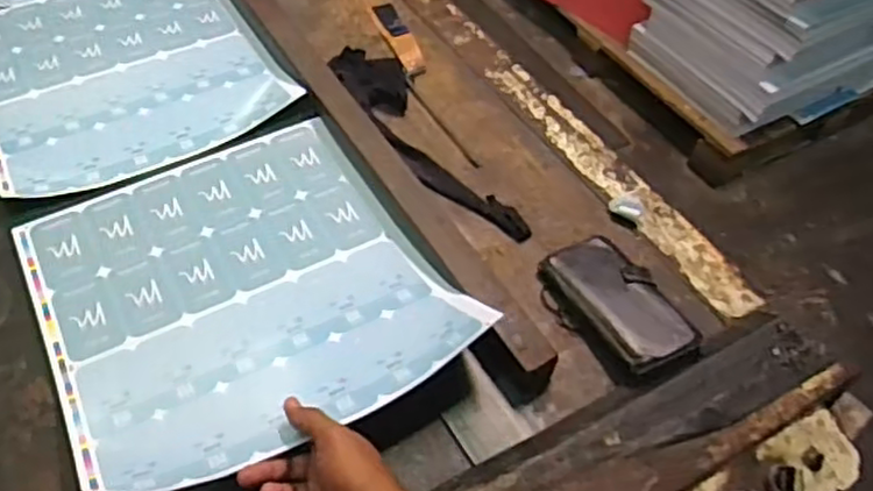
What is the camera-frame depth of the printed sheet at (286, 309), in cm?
74.2
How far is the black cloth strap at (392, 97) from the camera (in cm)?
90.5
